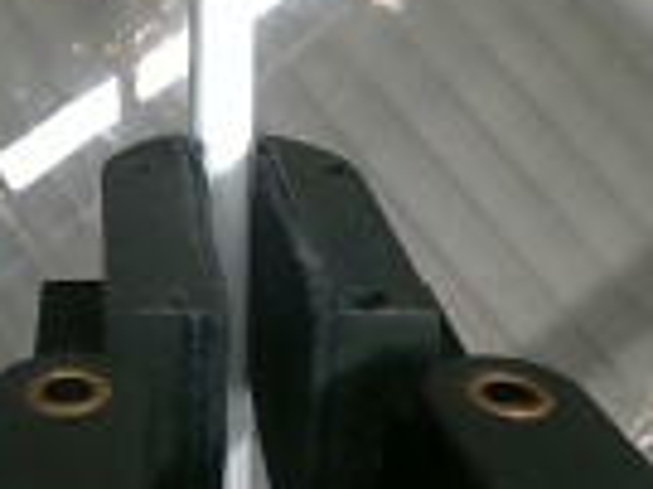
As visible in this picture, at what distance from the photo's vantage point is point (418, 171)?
17.8cm

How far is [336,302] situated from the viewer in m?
0.08

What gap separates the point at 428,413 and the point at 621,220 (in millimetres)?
121

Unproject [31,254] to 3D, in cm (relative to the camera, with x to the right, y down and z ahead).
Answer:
(-4.6, 0.2, 16.1)

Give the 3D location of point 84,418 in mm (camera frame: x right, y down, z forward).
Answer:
(-16, 11, 68)

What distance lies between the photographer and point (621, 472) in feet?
0.23

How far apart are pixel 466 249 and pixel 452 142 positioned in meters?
0.02

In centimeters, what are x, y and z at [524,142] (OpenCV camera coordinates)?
(3.2, -1.7, 18.5)

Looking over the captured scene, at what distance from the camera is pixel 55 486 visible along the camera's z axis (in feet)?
0.20

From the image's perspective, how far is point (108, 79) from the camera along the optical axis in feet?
0.56

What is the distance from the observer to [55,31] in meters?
0.17

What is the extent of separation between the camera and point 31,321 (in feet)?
0.52

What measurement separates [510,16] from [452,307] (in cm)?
5.4

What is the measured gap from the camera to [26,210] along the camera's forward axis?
6.40 inches

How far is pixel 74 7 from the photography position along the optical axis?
0.17 meters
